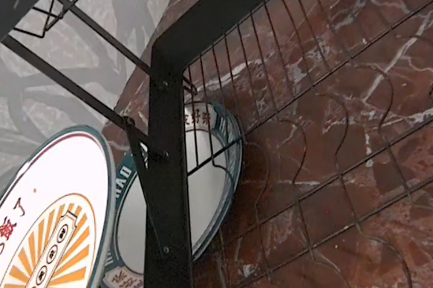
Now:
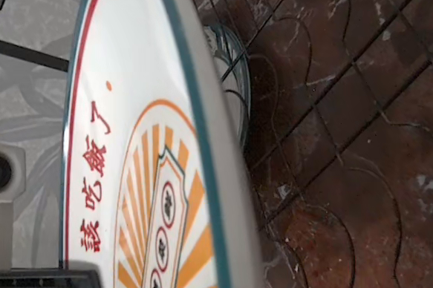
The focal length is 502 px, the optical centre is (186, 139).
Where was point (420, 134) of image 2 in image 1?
[382, 252]
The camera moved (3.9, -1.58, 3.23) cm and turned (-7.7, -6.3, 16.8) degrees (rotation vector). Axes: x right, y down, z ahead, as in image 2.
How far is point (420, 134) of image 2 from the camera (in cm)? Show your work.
Same point in image 1: (382, 252)
Lens distortion: small, but non-square pixels can throw off triangulation
Estimated depth ≈ 27.5 cm
